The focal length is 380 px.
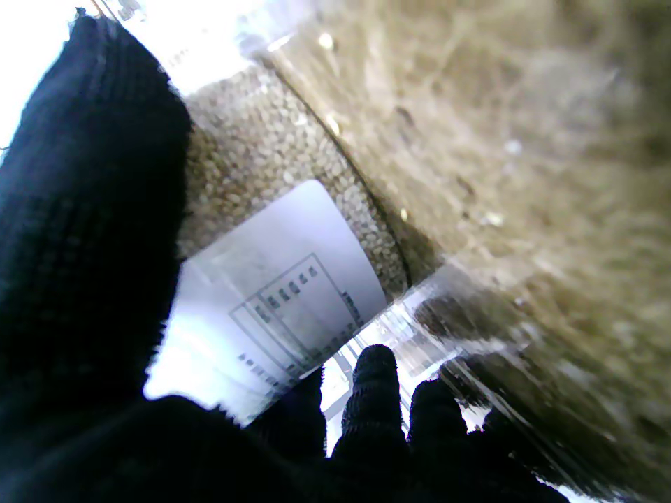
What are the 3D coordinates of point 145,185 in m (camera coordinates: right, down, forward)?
(-0.031, -0.011, 0.063)

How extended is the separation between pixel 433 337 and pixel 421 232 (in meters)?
0.056

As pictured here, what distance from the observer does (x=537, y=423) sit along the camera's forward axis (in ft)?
0.282

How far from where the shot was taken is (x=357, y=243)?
0.084 m

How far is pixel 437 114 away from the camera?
0.154 ft

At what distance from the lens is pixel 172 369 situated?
0.262 feet

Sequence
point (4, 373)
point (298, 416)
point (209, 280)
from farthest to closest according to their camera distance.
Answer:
1. point (298, 416)
2. point (209, 280)
3. point (4, 373)

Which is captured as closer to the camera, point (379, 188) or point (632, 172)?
point (632, 172)

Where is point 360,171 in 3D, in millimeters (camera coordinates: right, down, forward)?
(5, -17, 82)

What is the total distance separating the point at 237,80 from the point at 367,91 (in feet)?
0.133

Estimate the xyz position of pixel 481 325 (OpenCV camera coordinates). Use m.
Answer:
(0.031, 0.016, 0.078)

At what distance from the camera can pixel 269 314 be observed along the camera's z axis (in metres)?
0.081

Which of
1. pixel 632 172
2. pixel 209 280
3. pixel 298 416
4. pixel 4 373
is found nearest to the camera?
pixel 632 172

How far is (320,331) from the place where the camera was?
8.8 centimetres

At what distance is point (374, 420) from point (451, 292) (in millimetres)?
44

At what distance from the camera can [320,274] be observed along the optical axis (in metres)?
0.082

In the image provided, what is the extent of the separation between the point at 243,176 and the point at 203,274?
21mm

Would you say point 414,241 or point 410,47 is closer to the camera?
point 410,47

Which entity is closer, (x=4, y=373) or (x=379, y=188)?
(x=4, y=373)

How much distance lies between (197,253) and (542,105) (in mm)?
63

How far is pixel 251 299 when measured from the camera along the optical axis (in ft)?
0.260

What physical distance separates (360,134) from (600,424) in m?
0.065

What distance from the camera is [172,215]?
6.9 cm
